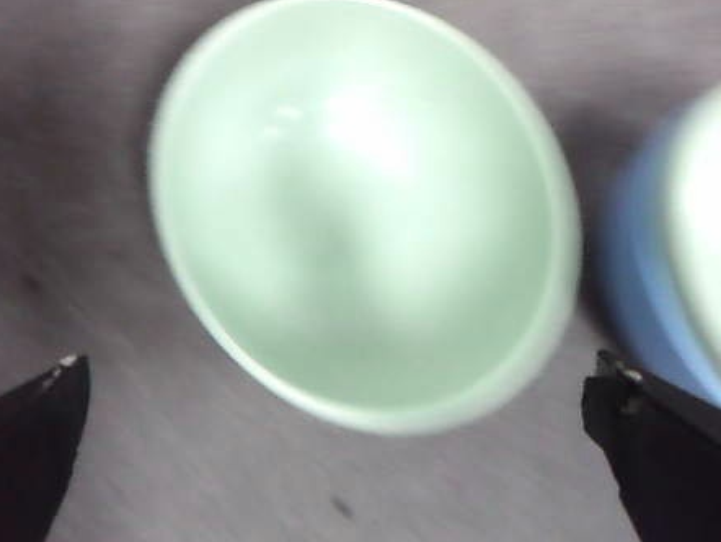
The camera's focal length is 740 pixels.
Along the approach axis, how far is the green bowl seen at (364, 203) ahead of the jaws (centimeters)? A rough figure will do.
Answer: 16 cm
Please report the left/right offset of the green bowl seen at (364, 203) from the gripper. In centimeters, please. A rough figure will do.
Answer: Right by 1 cm
